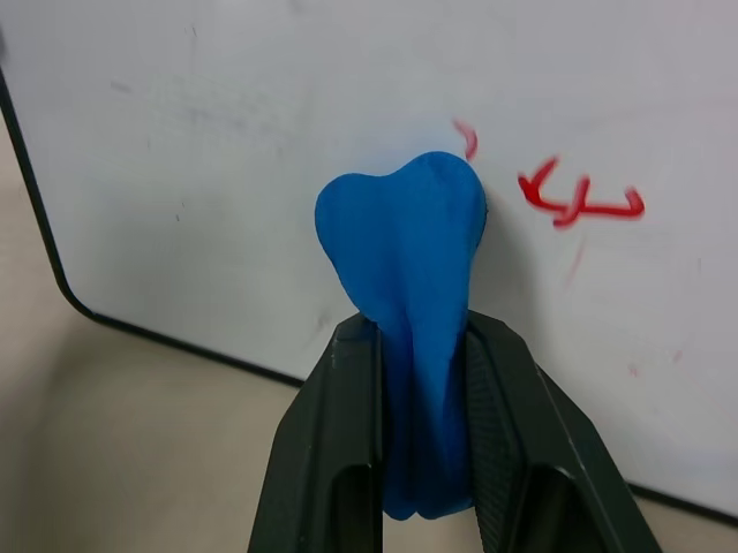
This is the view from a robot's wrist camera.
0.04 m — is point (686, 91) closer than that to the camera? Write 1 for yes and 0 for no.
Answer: 0
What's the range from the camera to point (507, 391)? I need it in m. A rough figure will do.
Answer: 0.07 m
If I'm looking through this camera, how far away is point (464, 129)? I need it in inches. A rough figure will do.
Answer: 4 in
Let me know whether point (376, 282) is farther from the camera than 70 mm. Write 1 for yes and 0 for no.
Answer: 1
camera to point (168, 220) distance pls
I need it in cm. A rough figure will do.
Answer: 13 cm
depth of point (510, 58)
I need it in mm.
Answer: 88 mm
